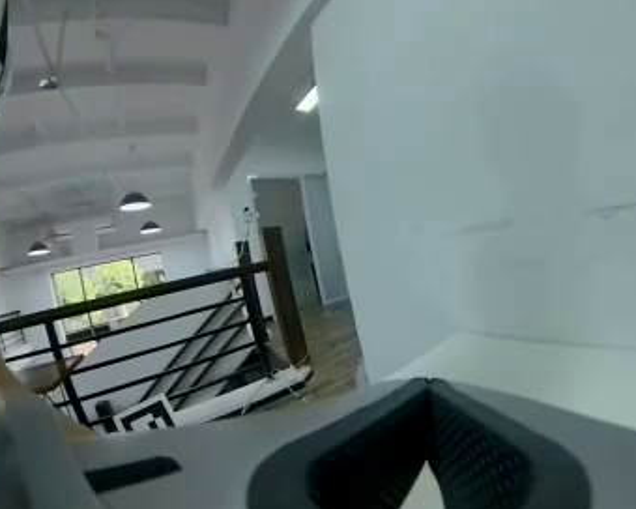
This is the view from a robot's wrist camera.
What's the depth to pixel (x=223, y=98)? Report lengths in feet.
Answer: About 8.7ft from the camera.
So how far away from us is pixel (x=586, y=324) in this picture? Report lengths in feet.
Answer: Maybe 1.3ft.
Is pixel (x=455, y=130) nearer the camera than pixel (x=296, y=261) is? True or false?
Answer: true
Tell me how far it is between pixel (x=586, y=324) and pixel (x=244, y=276). Report lengths in feet.
Answer: 7.1ft or so.
How far into the scene is pixel (x=300, y=70), counting from the camera? Report lengths in feet.
Answer: Somewhere near 5.2ft.
in the picture how much farther away pixel (x=244, y=276) is than pixel (x=597, y=257)
Report lengths in feet.
Answer: That's about 6.3ft.
